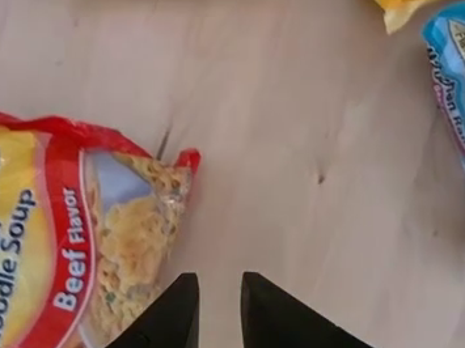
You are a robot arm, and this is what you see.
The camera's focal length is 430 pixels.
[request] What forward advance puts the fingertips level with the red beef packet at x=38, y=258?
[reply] Approximately 2.7 inches.
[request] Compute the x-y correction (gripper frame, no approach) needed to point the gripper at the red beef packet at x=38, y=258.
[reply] Left: 2.8 inches / down: 0.9 inches.
